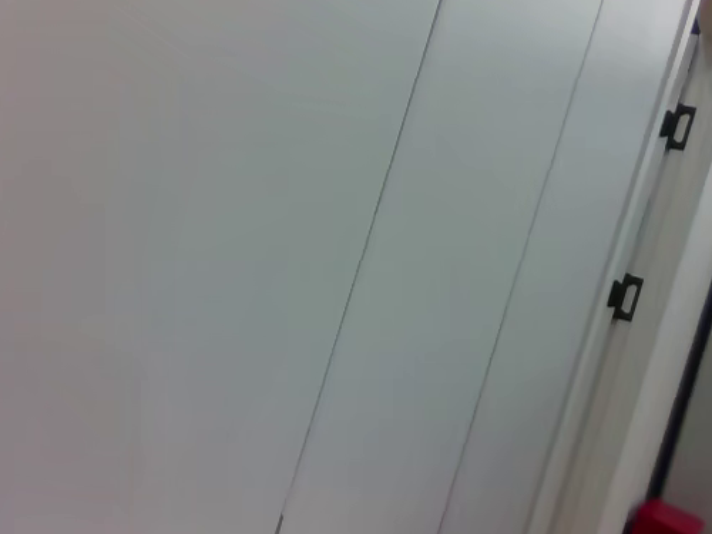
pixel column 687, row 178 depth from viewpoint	246.2 centimetres.
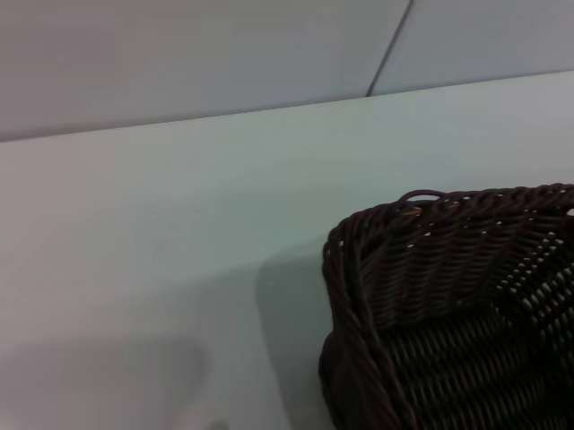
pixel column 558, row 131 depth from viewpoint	53.3 centimetres.
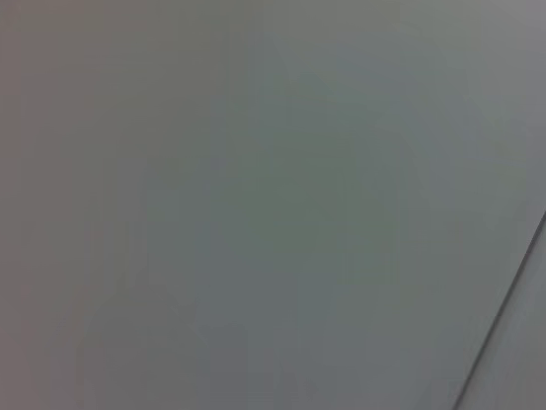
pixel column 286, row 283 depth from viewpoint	36.5 centimetres.
